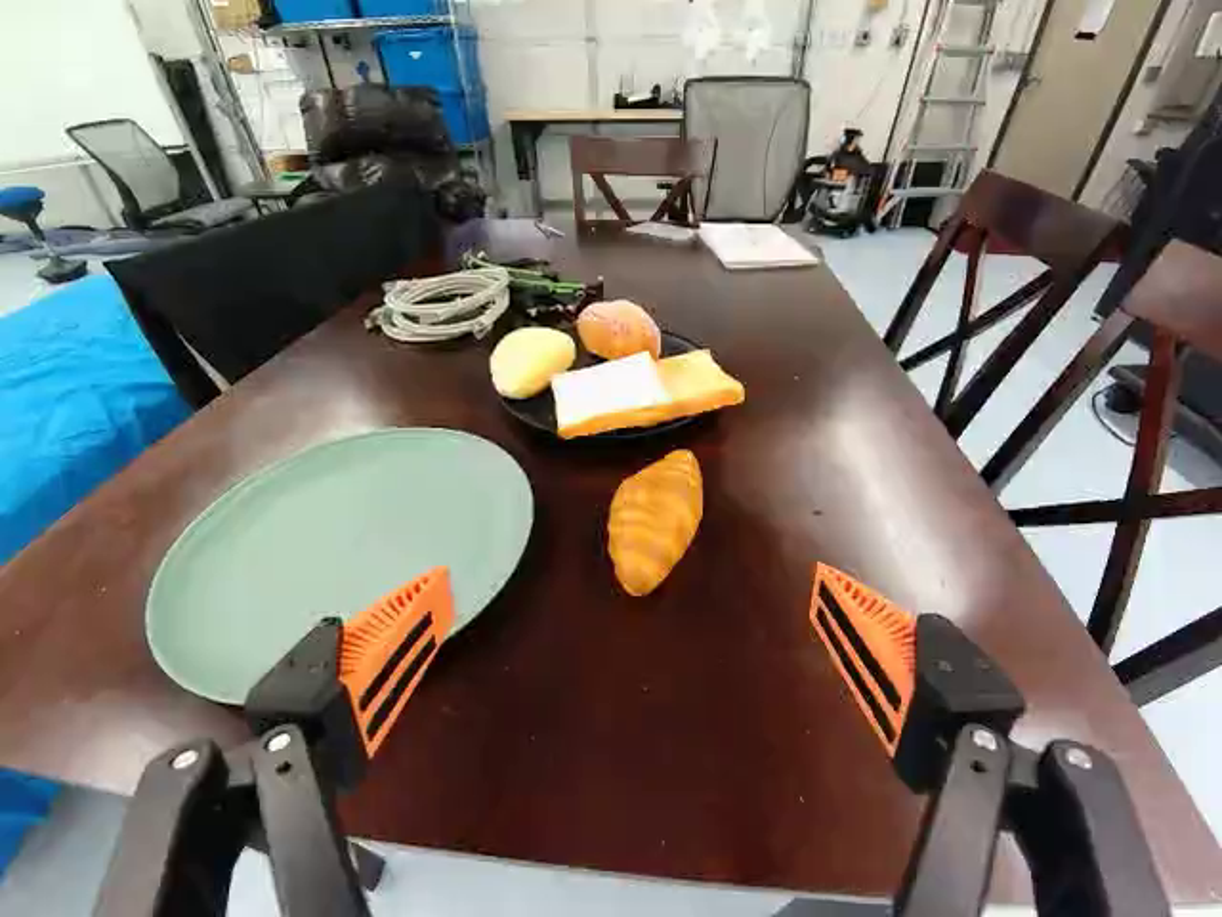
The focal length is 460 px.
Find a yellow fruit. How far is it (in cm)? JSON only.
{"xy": [529, 360], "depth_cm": 47.3}
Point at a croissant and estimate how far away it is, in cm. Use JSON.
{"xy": [653, 520], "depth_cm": 31.7}
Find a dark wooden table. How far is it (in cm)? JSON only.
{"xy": [629, 747], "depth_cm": 24.3}
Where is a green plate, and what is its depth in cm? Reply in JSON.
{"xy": [356, 547], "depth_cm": 34.4}
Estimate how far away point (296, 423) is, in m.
0.47
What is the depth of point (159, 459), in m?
0.42
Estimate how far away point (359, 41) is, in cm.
281.1
